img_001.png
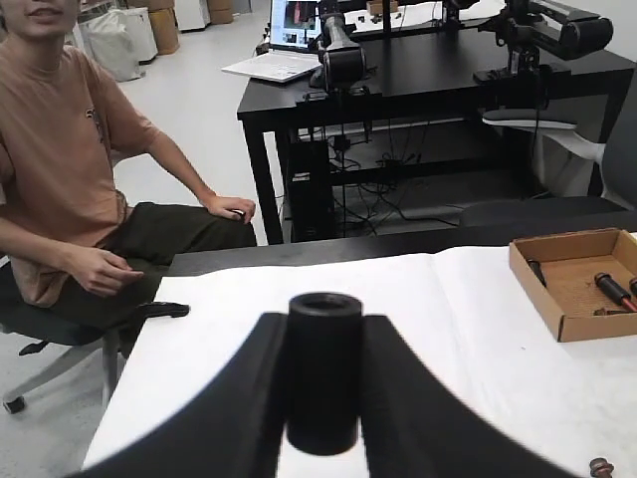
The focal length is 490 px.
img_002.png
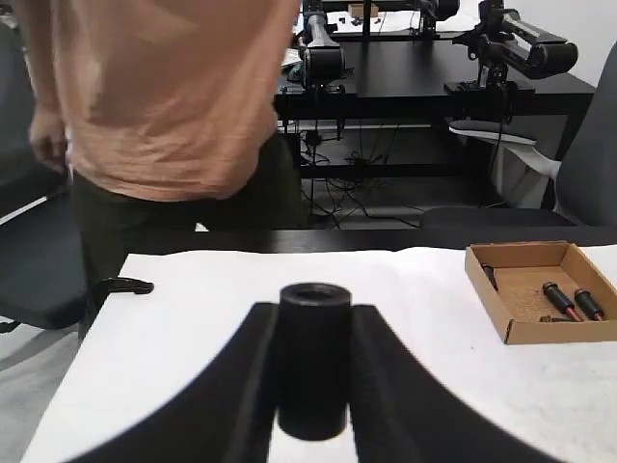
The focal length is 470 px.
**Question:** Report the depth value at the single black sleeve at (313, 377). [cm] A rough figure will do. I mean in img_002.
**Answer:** approximately 11 centimeters

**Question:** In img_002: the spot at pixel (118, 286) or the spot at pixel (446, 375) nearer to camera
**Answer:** the spot at pixel (446, 375)

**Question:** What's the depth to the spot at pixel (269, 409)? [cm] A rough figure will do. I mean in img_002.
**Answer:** approximately 10 centimeters

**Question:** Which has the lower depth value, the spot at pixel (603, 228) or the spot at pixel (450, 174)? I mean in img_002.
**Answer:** the spot at pixel (603, 228)

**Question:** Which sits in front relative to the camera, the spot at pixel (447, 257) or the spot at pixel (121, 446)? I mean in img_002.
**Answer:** the spot at pixel (121, 446)

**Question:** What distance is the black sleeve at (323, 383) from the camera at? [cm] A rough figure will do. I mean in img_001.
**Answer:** approximately 11 centimeters

